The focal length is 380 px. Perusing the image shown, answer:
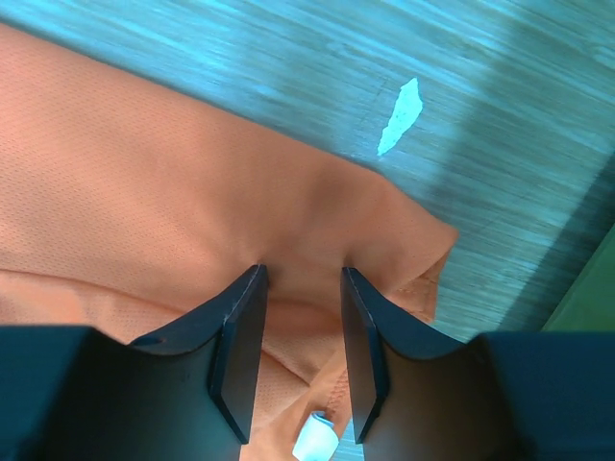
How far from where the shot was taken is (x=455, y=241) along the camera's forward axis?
0.157 meters

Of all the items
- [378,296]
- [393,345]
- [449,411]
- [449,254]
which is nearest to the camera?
[449,411]

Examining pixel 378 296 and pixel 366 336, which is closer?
pixel 366 336

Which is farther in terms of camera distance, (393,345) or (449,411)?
(393,345)

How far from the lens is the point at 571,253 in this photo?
16.6 cm

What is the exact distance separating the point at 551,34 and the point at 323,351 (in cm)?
15.1

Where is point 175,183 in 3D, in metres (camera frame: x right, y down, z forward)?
(-0.049, -0.017, 0.137)

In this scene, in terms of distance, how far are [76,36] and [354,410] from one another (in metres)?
0.145

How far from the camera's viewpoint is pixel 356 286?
11.9 cm

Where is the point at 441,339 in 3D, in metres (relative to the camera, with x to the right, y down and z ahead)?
(0.028, 0.023, 0.078)

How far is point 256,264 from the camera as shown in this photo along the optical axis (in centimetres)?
15.1

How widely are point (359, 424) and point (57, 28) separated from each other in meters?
0.150

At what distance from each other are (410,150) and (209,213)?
0.081 meters

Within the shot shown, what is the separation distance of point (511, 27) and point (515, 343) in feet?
0.460

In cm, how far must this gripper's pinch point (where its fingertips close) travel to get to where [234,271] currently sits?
2.7

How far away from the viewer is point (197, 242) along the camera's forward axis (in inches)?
5.74

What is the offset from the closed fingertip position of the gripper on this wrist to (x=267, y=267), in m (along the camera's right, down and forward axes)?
(-0.014, -0.003, 0.002)

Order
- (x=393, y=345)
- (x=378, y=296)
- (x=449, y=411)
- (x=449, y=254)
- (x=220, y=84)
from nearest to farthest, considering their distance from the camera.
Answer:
1. (x=449, y=411)
2. (x=393, y=345)
3. (x=378, y=296)
4. (x=220, y=84)
5. (x=449, y=254)

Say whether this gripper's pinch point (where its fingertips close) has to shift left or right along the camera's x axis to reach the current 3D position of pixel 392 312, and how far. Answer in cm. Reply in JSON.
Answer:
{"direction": "right", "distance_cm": 2.4}

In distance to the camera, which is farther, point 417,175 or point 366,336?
point 417,175

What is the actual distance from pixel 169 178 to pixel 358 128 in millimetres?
72

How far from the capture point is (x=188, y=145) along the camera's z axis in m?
0.133

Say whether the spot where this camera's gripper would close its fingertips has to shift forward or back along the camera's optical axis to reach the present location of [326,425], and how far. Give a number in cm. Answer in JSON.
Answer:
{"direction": "forward", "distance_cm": 2.4}

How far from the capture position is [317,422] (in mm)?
173

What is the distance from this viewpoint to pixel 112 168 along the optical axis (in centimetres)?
13.3

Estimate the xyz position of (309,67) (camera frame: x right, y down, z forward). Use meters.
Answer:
(0.000, -0.057, 0.131)

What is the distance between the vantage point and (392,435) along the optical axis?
71mm
